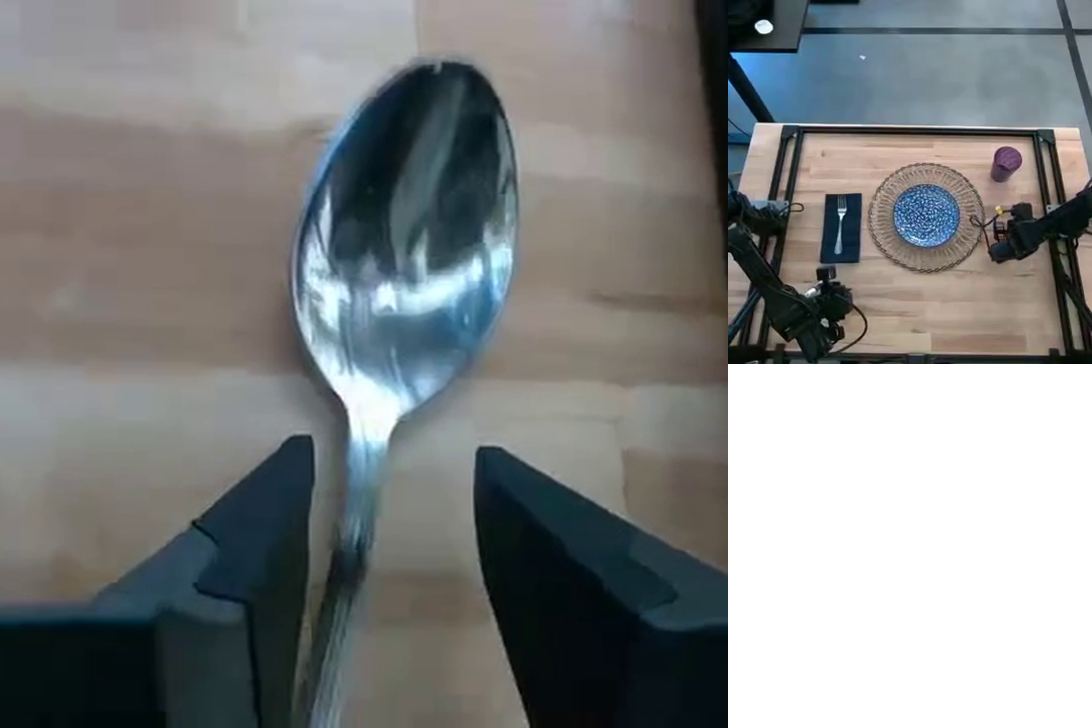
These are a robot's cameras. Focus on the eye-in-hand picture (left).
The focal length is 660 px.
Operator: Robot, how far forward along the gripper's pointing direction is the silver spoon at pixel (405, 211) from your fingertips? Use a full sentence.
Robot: The approach depth from the fingertips to the silver spoon at pixel (405, 211) is about 0.021 metres.
